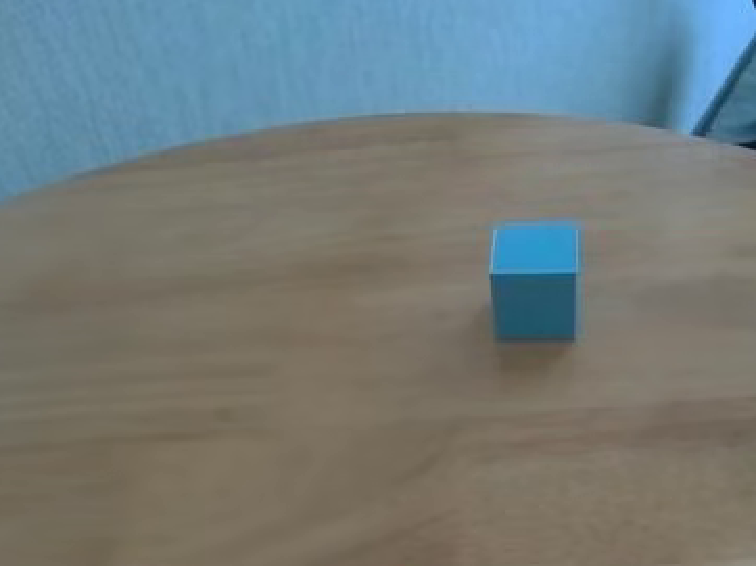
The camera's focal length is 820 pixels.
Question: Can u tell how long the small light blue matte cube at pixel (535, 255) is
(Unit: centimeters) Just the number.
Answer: 4.2

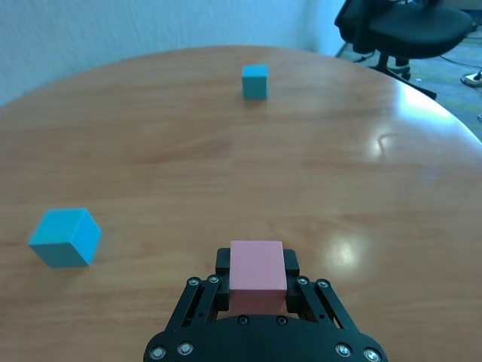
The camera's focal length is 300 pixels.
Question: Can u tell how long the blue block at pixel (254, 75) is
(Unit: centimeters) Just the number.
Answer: 4.1

